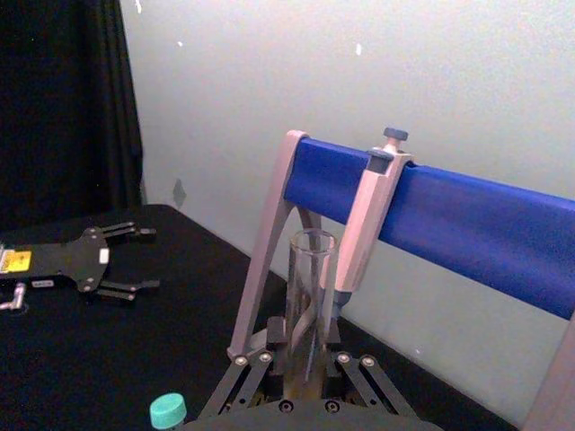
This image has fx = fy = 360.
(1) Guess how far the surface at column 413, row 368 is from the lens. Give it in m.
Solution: Estimated at 0.430 m.
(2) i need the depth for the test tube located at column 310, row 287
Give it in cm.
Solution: Roughly 12.0 cm from the viewpoint.
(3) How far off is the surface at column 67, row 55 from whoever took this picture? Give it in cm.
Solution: Roughly 82.4 cm.
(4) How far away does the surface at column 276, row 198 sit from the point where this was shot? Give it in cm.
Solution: That's 37.6 cm.
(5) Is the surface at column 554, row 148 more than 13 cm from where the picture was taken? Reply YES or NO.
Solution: YES
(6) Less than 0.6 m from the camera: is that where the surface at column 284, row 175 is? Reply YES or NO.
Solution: YES
